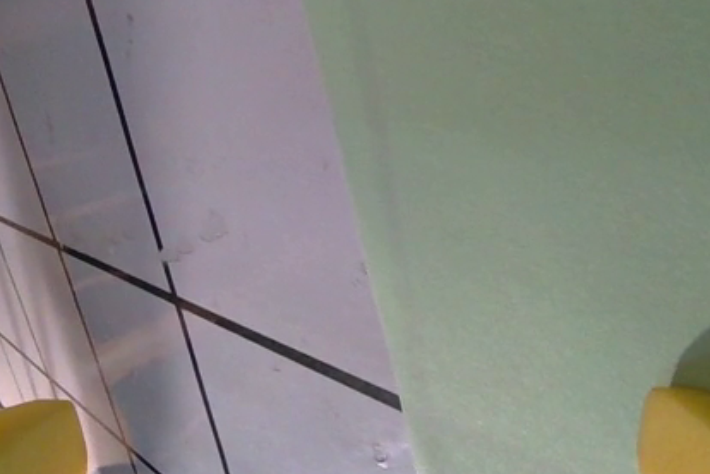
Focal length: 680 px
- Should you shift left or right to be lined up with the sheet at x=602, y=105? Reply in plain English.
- Right for the sheet at x=602, y=105.
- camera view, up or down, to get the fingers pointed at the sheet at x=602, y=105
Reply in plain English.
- Up, toward the sheet at x=602, y=105.
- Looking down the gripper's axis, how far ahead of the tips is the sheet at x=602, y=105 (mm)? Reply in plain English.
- Close to 11 millimeters.
